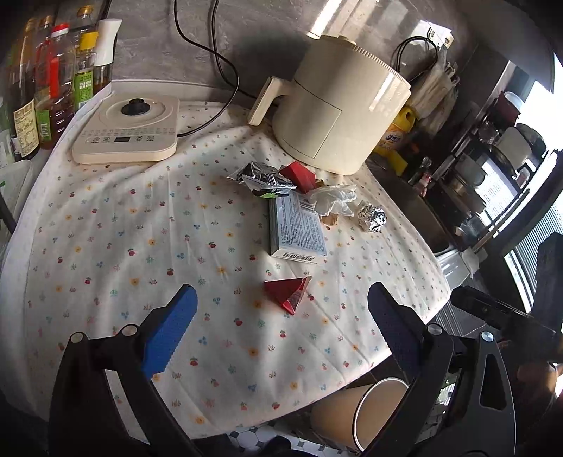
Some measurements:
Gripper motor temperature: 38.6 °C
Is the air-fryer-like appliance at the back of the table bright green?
No, it's cream-coloured.
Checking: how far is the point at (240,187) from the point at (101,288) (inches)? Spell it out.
Nine inches
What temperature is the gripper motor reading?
The gripper motor reads 38.6 °C.
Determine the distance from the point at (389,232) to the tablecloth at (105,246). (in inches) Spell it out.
Eighteen inches
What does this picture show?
A black gripper reaches over a cloth-covered table holding a few small wrapped or crumpled items, a box and kitchen appliances.
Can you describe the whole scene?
A table with a patterned white cloth stands against a grey wall in what looks like a kitchen, with bottles on the left and a dish rack on the right. On it are a flat white cooktop, a large cream appliance, a box, and some red and silver crumpled or folded pieces. Black gripper fingers with blue inner pads come in from the bottom, and an open bin sits below the table edge.
